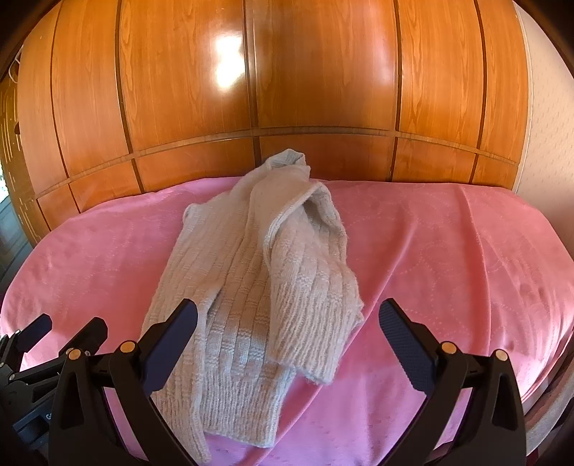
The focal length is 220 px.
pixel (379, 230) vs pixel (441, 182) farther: Pixel (441, 182)
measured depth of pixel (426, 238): 358 millimetres
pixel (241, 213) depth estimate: 389 millimetres
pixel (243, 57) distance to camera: 406 millimetres
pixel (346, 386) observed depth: 173 millimetres
